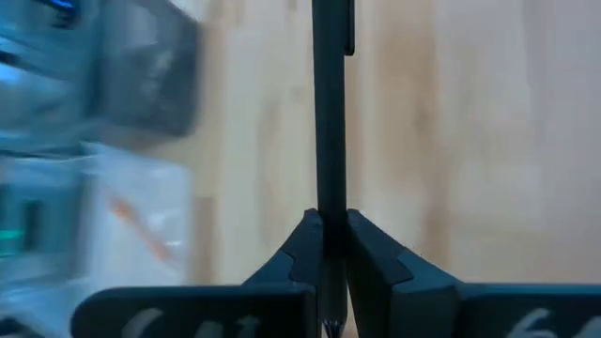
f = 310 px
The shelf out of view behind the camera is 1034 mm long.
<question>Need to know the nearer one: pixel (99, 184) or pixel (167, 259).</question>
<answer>pixel (167, 259)</answer>
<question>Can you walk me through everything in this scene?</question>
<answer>A black pen is held upright in the view between two dark gripper fingers, with its tip pointing toward the bottom of the picture. Behind it is a blurry, light wood-look surface. On the left are out-of-focus bluish and grey container-like shapes, one with something orange in or on it.</answer>
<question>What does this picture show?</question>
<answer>It shows a black pen held between the dark fingers of a gripper, over a blurred light wood-look surface with bluish container-like shapes on the left.</answer>
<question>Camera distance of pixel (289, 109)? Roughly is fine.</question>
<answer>0.22 meters</answer>
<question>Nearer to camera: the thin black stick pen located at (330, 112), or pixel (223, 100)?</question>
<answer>the thin black stick pen located at (330, 112)</answer>
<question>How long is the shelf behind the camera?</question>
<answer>The shelf is 1034 mm long.</answer>
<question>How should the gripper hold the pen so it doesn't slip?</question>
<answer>Gently but firmly around its barrel.</answer>
